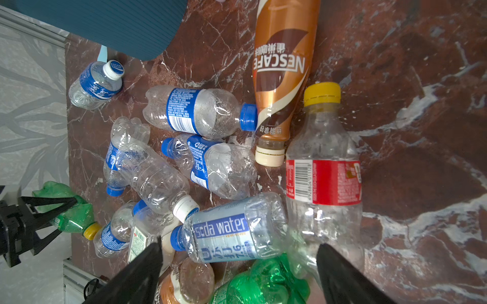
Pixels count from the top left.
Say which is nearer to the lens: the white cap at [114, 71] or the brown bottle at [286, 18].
the brown bottle
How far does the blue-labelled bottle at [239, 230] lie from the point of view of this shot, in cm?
around 16.9 cm
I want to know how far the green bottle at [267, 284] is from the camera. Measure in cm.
around 16.2 cm
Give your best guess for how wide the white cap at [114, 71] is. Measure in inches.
around 1.4 in
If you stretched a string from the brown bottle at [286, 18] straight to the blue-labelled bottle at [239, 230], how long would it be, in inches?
around 7.3 in
